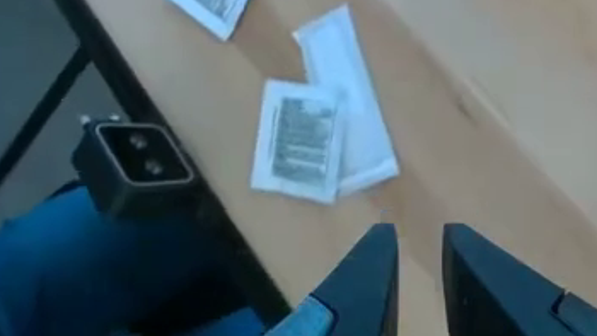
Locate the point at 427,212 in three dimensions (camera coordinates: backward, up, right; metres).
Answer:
(-0.249, -0.020, 0.059)

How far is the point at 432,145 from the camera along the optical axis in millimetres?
248

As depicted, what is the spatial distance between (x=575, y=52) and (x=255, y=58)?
16.4cm

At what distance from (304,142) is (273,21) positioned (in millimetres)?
69

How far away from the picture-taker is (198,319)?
76.9 centimetres

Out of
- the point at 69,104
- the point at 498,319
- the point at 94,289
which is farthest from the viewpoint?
the point at 69,104

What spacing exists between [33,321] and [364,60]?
0.608 m

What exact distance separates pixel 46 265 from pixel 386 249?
0.720 m

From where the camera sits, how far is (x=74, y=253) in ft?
2.397

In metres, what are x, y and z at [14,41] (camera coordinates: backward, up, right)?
(-1.892, 0.403, -0.891)

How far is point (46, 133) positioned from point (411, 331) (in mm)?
1741

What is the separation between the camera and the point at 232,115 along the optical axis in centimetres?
31.3

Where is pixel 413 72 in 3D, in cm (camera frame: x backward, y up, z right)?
(-25.4, 4.5, 5.4)

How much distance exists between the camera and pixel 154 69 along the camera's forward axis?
0.347 m

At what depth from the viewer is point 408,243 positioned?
0.254m

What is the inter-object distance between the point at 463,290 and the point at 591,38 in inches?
6.70

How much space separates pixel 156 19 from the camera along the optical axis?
34.7cm

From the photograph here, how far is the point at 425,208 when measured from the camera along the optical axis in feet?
0.818

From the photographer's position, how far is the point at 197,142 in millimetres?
326

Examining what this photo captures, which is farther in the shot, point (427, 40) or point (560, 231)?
point (427, 40)

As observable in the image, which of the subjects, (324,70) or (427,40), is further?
(324,70)

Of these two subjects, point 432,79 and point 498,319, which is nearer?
point 498,319

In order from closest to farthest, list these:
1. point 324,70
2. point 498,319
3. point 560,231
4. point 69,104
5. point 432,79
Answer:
point 498,319, point 560,231, point 432,79, point 324,70, point 69,104
